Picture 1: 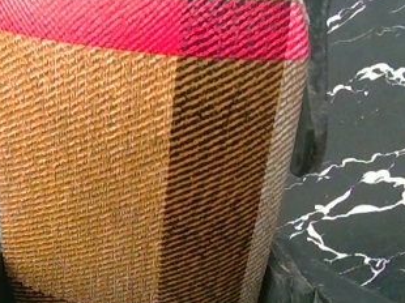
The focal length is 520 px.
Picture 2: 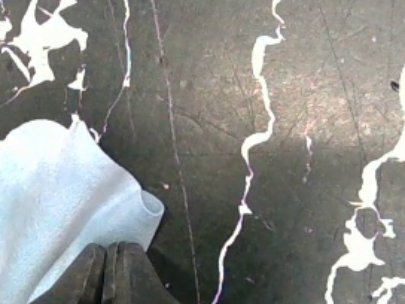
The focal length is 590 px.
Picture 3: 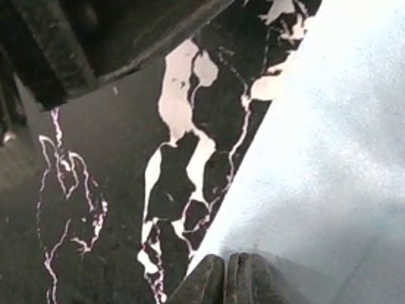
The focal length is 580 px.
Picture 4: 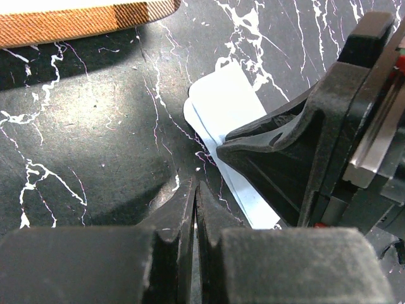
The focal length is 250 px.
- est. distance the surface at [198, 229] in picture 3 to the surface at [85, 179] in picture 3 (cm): 4.2
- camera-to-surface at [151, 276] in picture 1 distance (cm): 10.3
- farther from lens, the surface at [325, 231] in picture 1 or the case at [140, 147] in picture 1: surface at [325, 231] in picture 1
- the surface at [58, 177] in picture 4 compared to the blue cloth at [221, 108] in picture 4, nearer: surface at [58, 177] in picture 4
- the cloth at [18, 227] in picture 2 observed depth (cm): 15.2
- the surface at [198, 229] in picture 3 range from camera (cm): 15.9
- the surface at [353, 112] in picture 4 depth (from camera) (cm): 7.2
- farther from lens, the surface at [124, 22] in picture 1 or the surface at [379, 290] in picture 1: surface at [379, 290] in picture 1
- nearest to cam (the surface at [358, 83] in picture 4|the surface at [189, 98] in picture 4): surface at [358, 83] in picture 4
